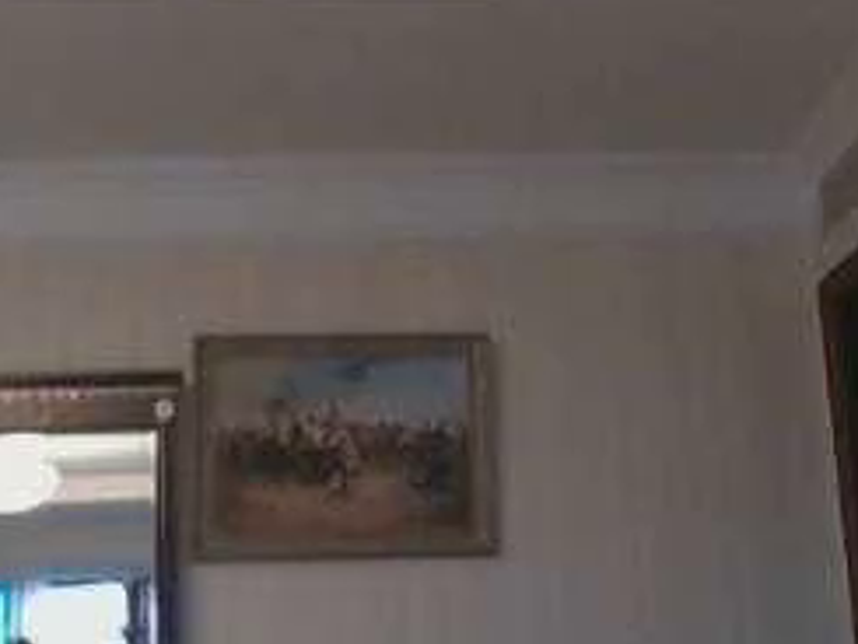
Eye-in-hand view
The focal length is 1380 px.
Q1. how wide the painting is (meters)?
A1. 0.80 m

